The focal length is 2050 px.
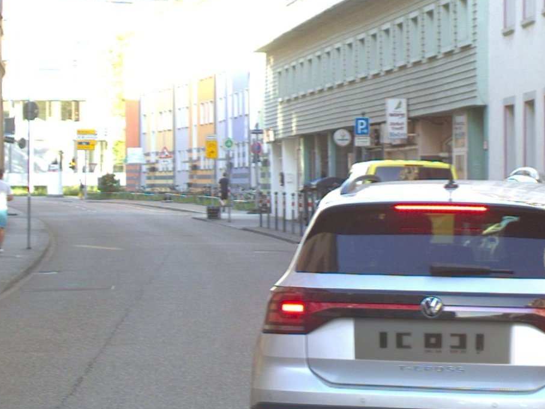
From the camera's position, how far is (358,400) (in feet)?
28.7

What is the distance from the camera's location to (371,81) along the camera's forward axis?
59.3 metres

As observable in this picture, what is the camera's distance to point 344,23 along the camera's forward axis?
64.0 meters

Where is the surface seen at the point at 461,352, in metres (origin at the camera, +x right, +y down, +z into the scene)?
(0.80, 0.62, 8.69)

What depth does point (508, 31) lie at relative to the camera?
4314 cm

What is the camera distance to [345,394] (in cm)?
883

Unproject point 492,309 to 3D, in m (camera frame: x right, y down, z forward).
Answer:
(0.93, 0.44, 8.75)

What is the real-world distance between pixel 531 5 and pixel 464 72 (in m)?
5.35

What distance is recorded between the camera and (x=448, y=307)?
851 cm

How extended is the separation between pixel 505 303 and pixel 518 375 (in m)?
0.31

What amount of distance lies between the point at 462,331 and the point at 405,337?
25 cm

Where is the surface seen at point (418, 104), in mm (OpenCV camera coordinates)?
(3630, -2455, 50988)

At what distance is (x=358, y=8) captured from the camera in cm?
6109

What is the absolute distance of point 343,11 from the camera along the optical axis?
64.0 m

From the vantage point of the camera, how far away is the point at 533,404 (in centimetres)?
866
